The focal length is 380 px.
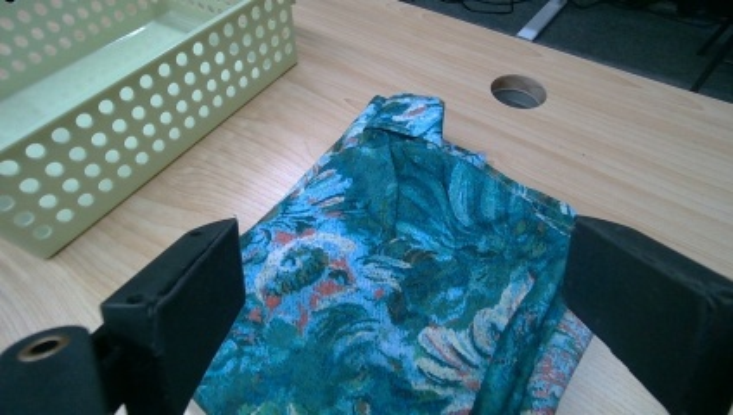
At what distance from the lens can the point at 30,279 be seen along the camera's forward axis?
0.786 ft

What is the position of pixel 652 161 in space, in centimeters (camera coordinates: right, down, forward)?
(22.4, -3.6, 29.1)

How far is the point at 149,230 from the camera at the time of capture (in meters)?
0.26

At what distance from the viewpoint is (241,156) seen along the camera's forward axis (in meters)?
0.30

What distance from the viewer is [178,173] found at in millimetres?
290

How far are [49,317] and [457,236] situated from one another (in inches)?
9.91

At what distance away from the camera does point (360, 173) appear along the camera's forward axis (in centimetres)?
25.3

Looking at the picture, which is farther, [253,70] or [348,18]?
[348,18]

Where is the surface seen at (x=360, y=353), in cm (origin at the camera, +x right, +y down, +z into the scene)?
(-0.3, 7.9, 20.1)

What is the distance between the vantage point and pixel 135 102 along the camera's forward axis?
0.24 m

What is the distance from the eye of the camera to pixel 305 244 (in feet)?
0.72

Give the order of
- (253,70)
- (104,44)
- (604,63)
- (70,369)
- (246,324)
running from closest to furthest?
1. (70,369)
2. (246,324)
3. (253,70)
4. (104,44)
5. (604,63)

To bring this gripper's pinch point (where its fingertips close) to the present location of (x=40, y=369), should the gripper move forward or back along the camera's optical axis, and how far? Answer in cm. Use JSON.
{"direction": "back", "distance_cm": 6.2}

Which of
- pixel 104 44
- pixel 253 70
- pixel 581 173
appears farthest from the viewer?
pixel 104 44

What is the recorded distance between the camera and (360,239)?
0.735 ft

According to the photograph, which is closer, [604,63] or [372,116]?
[372,116]

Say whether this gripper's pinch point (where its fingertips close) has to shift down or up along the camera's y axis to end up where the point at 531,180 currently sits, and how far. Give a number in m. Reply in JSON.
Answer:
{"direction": "up", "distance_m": 0.027}

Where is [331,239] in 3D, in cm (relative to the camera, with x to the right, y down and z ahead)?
(-2.0, 1.9, 22.1)

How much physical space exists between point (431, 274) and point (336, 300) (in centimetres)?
5.8

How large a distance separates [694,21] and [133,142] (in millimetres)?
2243

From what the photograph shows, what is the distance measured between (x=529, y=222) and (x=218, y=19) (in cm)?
24.8

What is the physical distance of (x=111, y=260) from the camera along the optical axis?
0.811 feet

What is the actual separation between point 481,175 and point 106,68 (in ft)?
1.23

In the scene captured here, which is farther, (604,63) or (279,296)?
(604,63)

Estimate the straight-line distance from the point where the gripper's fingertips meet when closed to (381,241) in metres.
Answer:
0.12

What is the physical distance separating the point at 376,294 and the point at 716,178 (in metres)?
0.28

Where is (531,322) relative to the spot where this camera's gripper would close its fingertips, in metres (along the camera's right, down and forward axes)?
(0.071, 0.049, 0.067)
